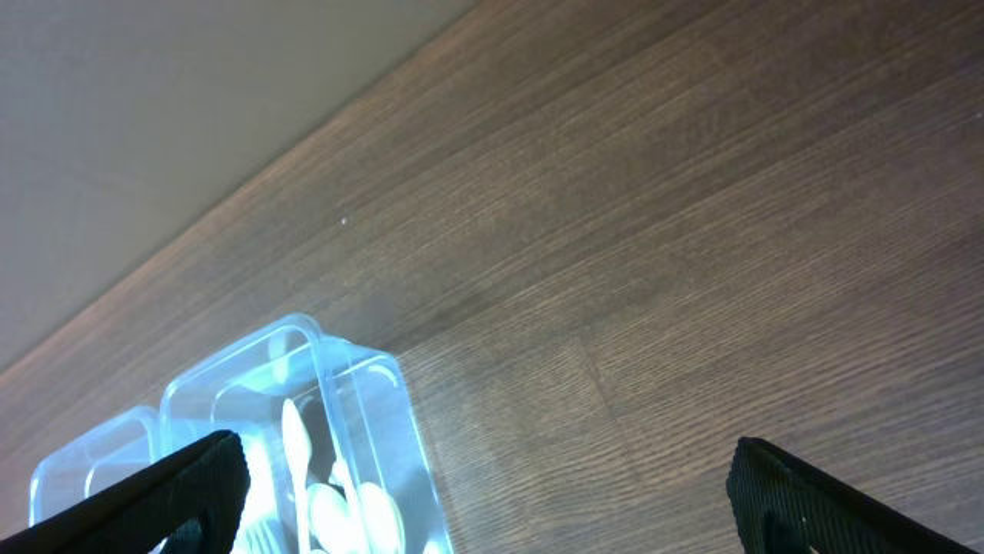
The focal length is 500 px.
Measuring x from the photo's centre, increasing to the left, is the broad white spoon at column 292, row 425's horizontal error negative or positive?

positive

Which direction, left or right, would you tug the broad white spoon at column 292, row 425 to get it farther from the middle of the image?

left

